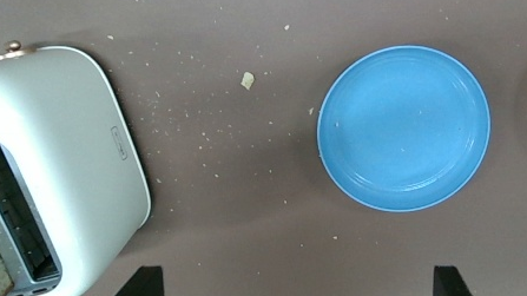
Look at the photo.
Operator: To get the white toaster out of the picture by the shortest sideways route, do I slide it left or right? Answer in JSON.
Robot: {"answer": "left"}
Operator: Which side of the frame, right or left, is free of the white toaster? Answer in JSON.
Robot: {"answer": "right"}
Operator: Turning the camera which way, left or right, would fail to move the blue plate at 404,116 toward the centre of the frame? Answer in JSON.
Robot: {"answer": "left"}
